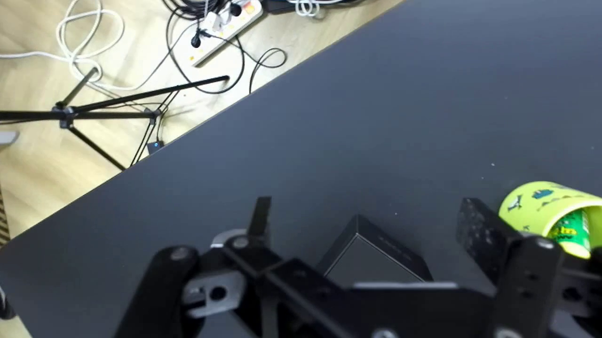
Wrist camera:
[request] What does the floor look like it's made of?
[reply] Light wood or wood-look flooring
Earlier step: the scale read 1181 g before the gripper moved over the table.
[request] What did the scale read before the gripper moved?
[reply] 1181 g
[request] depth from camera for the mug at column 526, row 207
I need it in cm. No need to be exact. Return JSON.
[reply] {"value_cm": 35}
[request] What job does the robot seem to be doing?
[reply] Possibly picking up the dark box; it's not certain
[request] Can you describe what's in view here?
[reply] A black gripper reaches in from the bottom edge over a dark tabletop, with a dark box between its jaws and a yellow-green cup lying on its side at the right. Beyond the table edge, a pale floor holds black stand legs, a white power strip and tangled cables.
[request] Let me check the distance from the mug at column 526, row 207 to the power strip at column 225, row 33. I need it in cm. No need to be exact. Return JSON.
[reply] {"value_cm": 103}
